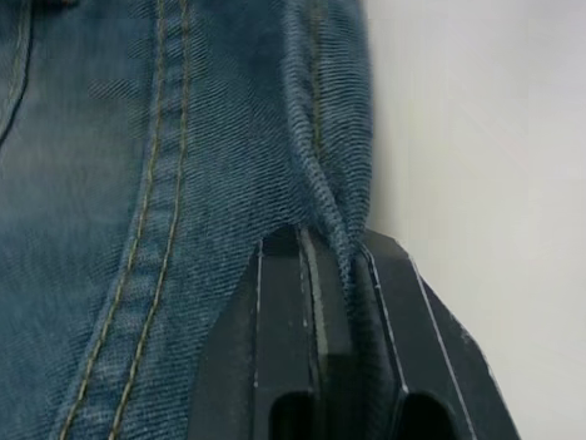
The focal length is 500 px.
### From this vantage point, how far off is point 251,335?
About 2.5 in.

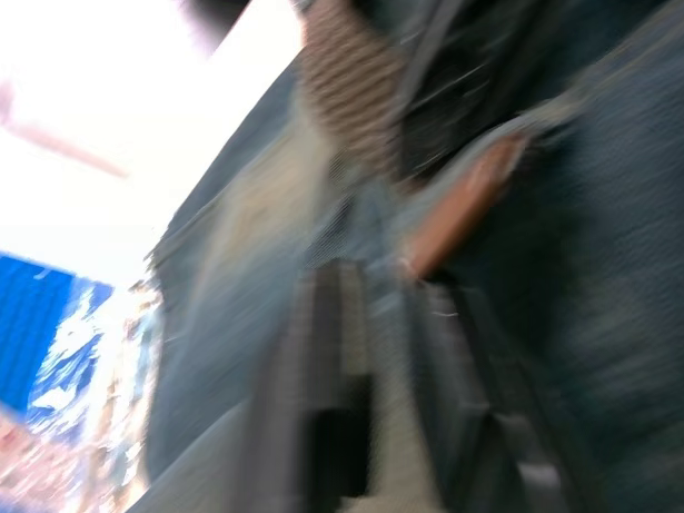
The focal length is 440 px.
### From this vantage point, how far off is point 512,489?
About 2.1 in.

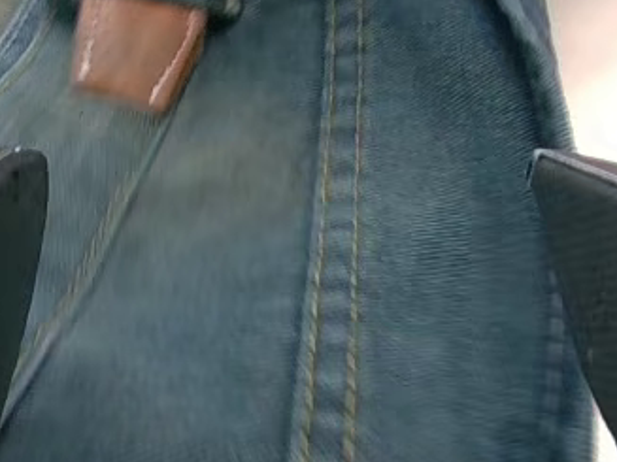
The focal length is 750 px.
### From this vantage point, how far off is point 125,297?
About 5.9 in.

